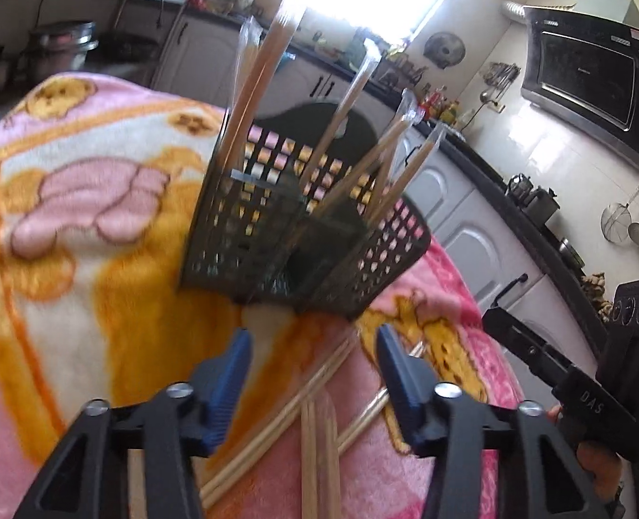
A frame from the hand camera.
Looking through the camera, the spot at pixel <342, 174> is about 24.9 centimetres away.
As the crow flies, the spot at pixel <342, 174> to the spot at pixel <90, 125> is 34.1 centimetres.
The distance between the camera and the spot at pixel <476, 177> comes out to 80.8 centimetres.
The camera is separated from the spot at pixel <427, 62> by 163.4 centimetres.
